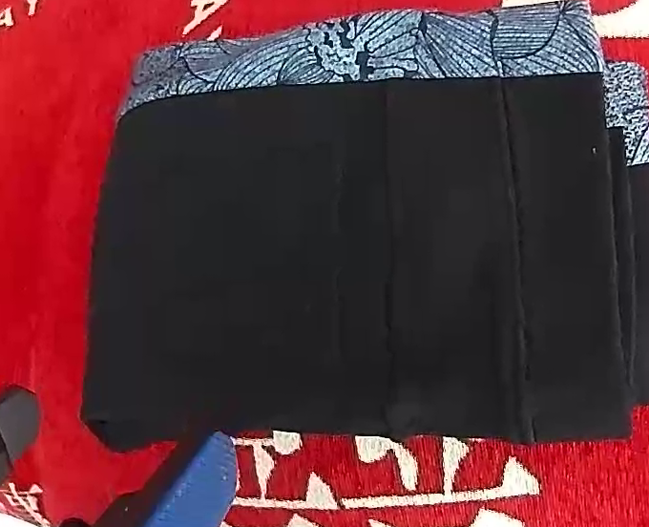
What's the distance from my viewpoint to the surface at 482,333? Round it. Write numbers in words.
twenty-three centimetres
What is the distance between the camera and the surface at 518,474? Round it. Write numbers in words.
twenty-seven centimetres
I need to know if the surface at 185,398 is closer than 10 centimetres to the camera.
no
